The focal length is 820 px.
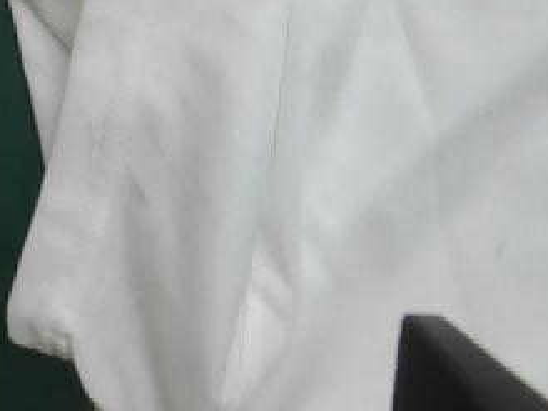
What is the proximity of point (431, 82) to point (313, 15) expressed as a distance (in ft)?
0.15

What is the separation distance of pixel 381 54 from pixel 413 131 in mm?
28

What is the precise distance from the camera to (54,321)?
0.26 meters

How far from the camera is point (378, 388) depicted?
0.29m

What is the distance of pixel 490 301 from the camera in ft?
0.98

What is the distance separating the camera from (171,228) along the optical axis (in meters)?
0.26

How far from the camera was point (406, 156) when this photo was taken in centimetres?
28.7

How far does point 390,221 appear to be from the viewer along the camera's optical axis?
0.29m

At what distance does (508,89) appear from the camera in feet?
0.96

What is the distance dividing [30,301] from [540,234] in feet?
0.57

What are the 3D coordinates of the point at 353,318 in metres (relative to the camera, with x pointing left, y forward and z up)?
(-0.027, 0.288, -0.038)

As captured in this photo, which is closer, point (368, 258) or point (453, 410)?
point (453, 410)

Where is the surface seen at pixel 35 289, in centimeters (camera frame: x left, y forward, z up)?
(7.6, 26.1, -2.7)

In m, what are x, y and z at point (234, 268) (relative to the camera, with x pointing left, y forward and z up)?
(0.012, 0.253, -0.019)

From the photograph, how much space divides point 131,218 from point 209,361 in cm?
5.1

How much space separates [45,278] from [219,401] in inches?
2.65

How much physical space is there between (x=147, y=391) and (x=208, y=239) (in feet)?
0.18

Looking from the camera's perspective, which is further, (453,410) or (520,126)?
(520,126)

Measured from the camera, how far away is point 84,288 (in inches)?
10.37

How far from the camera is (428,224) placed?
29.1 cm

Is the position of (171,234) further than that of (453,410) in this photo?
Yes
